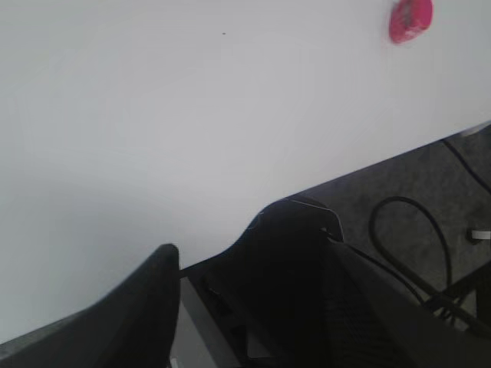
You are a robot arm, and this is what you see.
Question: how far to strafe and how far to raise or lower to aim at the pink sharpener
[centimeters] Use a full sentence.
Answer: Aligning the claw with the pink sharpener in the end effector's frame takes 13.9 cm right and 7.8 cm up.

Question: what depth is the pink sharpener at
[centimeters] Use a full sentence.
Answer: The camera is separated from the pink sharpener by 33.2 cm.

